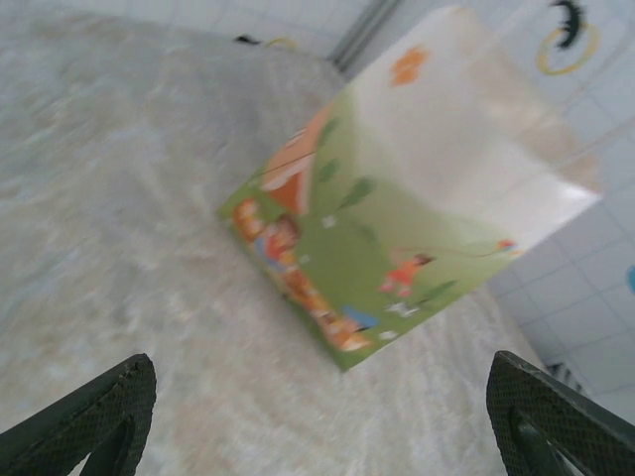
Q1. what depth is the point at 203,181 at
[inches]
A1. 16.1 in.

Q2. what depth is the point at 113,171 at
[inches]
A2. 13.8 in.

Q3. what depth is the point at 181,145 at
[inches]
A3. 16.3 in.

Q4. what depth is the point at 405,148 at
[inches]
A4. 9.7 in.

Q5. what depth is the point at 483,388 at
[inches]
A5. 20.2 in.

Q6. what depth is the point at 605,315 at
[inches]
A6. 25.1 in.

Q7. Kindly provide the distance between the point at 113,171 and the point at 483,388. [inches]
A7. 20.0 in.

